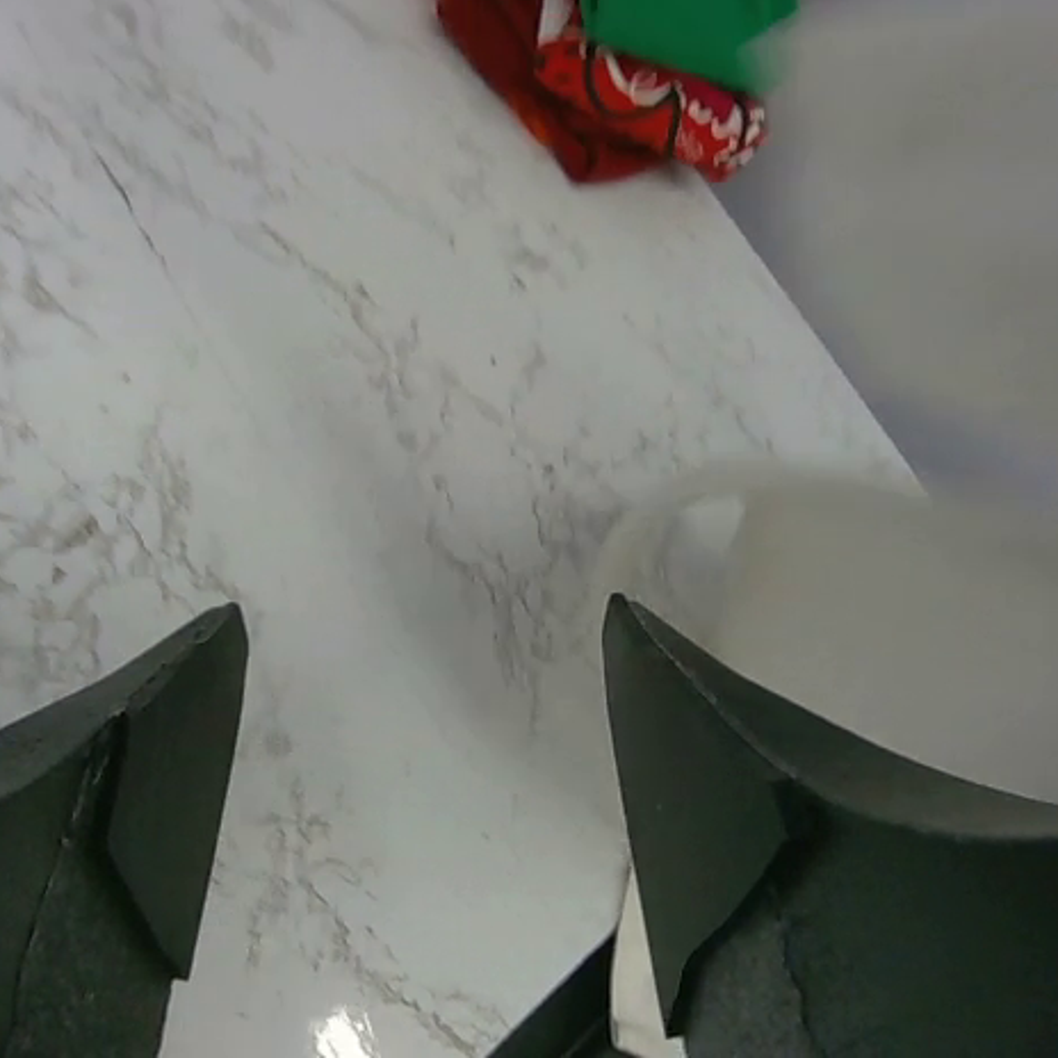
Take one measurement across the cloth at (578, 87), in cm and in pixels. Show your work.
Physical size ≈ 27.1 cm
Endpoints: (438, 1), (726, 177)
Apparent size = √((726 - 438)² + (177 - 1)²) = 338 px
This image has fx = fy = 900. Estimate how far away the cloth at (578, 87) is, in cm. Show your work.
Depth = focal length × physical size / apparent size = 900 × 27.1 / 338 = 72.2 cm
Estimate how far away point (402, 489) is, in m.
0.508
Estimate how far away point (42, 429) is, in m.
0.430
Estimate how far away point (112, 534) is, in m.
0.423
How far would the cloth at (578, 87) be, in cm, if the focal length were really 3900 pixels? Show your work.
Depth = focal length × physical size / apparent size = 3900 × 27.1 / 338 = 312.7 cm
